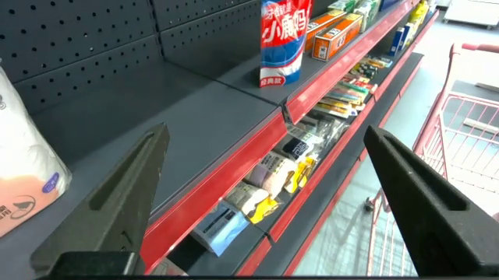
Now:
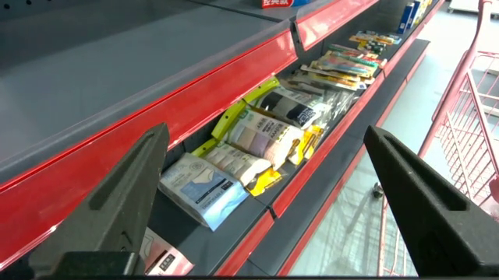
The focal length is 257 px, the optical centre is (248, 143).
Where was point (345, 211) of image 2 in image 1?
[339, 224]
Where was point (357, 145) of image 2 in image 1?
[351, 162]
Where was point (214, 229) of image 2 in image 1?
[218, 254]
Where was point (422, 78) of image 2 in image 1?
[415, 91]
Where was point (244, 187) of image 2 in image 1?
[245, 216]
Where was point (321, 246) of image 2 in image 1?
[315, 257]
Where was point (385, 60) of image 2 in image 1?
[376, 85]
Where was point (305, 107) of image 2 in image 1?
[299, 141]
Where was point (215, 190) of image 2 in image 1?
[220, 220]
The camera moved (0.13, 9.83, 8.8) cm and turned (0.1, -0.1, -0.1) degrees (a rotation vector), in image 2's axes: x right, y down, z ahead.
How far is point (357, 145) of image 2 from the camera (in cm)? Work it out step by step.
Match in image 1: (351, 162)
Lens distortion: small
With the camera's turn undone = (351, 162) rotated by (-0.1, 0.1, 0.1) degrees = (352, 163)
Disparity in y = 163 - 145 = 18 px
Pixels from centre = 163 - 143 = 20 px
Depth = (focal length × move down - pixels from centre × move ahead) / disparity = (257 × 9.83 - 20 × 8.8) / 18 = (2526.31 - 176) / 18 = 2350.31 / 18 = 130.6 cm
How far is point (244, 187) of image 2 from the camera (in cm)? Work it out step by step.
Match in image 1: (245, 216)
Lens distortion: small
With the camera's turn undone = (245, 216) rotated by (-0.1, 0.1, 0.1) degrees = (245, 216)
Disparity in y = 216 - 187 = 29 px
Pixels from centre = 216 - 143 = 73 px
Depth = (focal length × move down - pixels from centre × move ahead) / disparity = (257 × 9.83 - 73 × 8.8) / 29 = (2526.31 - 642.4) / 29 = 1883.91 / 29 = 65.0 cm
